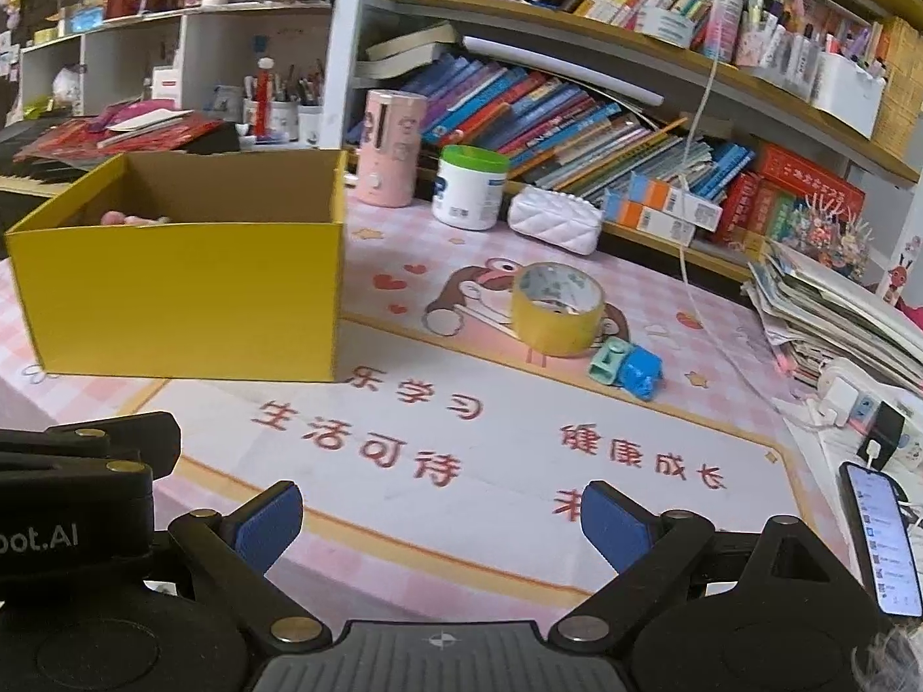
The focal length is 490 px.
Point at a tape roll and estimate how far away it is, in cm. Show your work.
Pixel: (567, 321)
Opposite edges: (511, 296), (599, 323)
Size in pixels = sqrt((599 - 511)^2 + (323 - 296)^2) = 92 px
True size: about 8.3 cm
Depth = focal length * true size / size in pixels = 490 * 8.3 / 92 = 44.2 cm
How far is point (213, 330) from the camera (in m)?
0.307
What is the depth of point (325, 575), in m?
0.233
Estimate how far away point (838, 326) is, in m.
0.446
